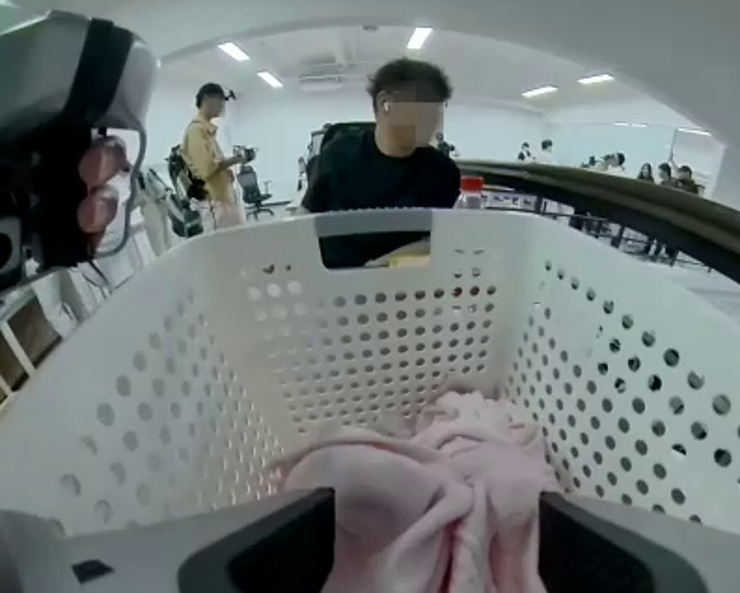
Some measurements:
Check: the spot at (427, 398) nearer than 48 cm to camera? Yes.
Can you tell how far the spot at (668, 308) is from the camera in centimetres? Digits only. 8.8
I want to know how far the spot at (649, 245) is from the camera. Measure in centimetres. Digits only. 272.9
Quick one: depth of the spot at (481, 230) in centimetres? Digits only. 19.9
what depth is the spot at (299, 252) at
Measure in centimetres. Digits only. 19.6
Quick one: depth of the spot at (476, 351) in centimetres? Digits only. 23.5
